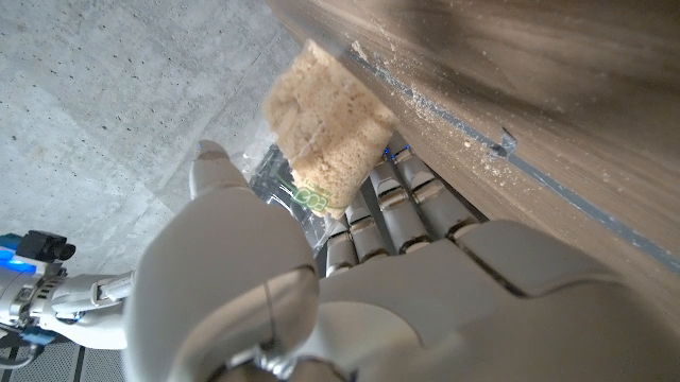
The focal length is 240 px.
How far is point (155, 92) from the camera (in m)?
0.733
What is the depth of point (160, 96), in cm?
74.5
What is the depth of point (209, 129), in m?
0.874
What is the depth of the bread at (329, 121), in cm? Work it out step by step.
Real size ≈ 5.1 cm
Opposite edges: (292, 168), (360, 83)
Size in the image = sqrt((360 - 292)^2 + (168 - 83)^2) = 109 px
Distance = focal length * real size / size in the image = 240 * 5.1 / 109 = 11.2 cm
